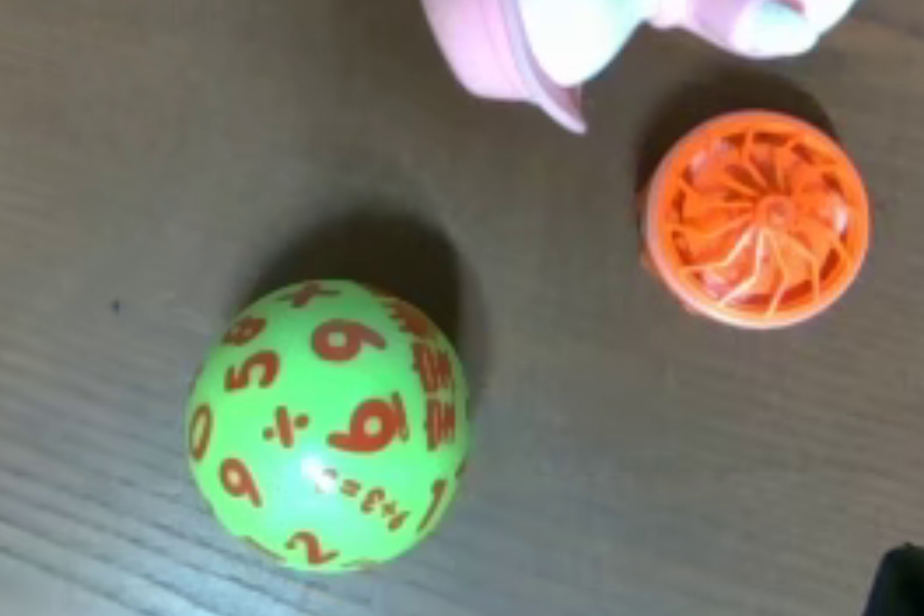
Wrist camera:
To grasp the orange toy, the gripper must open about 0.052 meters.
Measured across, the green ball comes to 0.060 meters.
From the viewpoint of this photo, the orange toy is 0.270 meters away.
